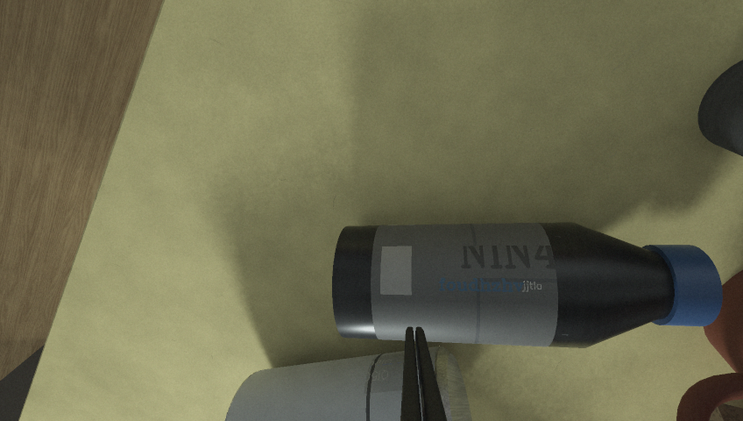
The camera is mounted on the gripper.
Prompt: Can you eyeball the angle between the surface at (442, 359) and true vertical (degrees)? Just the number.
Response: 14

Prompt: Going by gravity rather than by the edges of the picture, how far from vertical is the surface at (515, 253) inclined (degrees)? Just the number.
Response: 26

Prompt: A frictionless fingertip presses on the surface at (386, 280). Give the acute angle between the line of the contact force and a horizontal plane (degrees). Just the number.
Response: 52

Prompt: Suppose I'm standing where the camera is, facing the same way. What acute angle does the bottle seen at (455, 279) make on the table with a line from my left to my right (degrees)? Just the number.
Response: 6

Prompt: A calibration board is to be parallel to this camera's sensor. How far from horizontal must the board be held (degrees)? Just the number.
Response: 29

